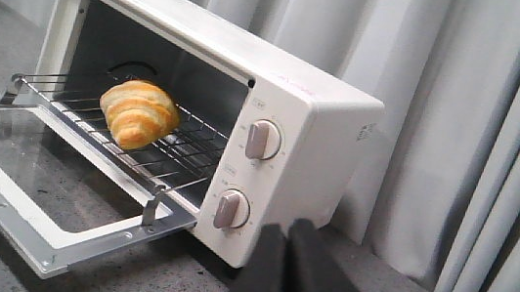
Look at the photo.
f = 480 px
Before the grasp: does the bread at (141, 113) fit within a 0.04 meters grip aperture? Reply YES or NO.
NO
